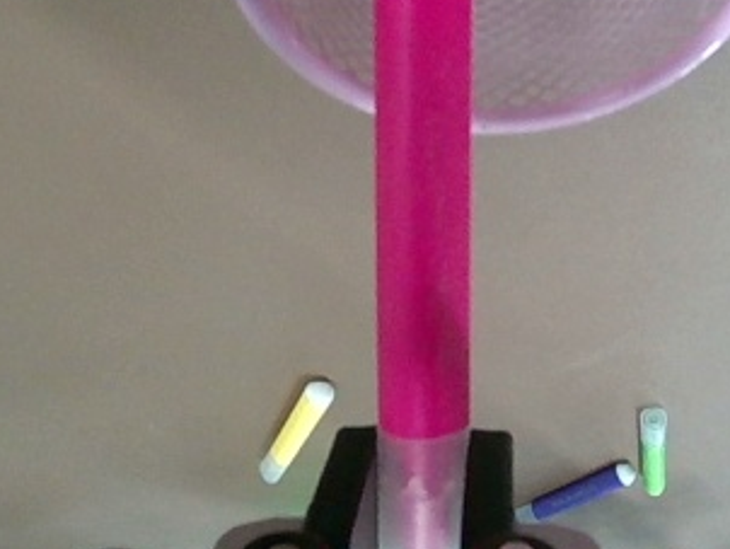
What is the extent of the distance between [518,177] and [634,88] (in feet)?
0.63

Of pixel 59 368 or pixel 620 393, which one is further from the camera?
pixel 620 393

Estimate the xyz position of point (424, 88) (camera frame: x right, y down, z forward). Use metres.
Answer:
(0.009, -0.027, 0.135)

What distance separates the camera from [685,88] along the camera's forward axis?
1.008 ft

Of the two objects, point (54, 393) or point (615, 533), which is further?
point (615, 533)

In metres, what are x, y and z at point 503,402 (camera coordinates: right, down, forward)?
(0.081, 0.072, 0.541)

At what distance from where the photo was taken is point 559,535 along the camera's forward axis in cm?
15.0

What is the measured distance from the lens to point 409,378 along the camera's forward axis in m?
0.15

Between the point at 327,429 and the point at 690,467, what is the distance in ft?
0.86

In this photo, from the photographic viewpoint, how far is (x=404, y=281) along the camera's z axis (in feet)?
0.48

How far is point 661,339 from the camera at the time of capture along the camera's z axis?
1.560 ft

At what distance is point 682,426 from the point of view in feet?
1.90

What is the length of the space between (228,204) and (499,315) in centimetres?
14.9

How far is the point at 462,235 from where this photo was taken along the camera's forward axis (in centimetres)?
14.7

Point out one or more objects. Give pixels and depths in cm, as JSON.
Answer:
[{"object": "pink marker", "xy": [421, 185], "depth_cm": 14.0}]

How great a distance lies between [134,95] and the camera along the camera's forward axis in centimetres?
31.5

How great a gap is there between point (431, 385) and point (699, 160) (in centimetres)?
23.4

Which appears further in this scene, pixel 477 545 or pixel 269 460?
pixel 269 460
